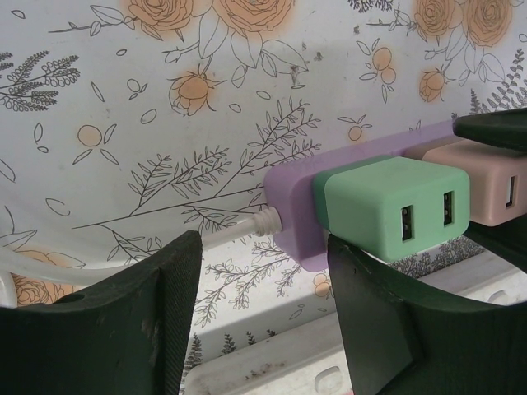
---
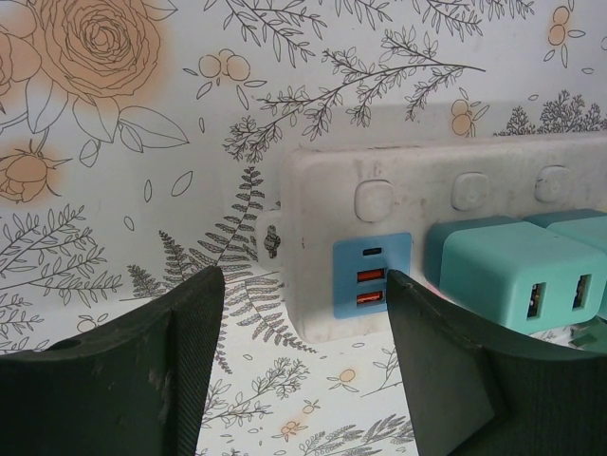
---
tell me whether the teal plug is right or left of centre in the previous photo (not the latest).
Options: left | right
right
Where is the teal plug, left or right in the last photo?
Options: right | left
right
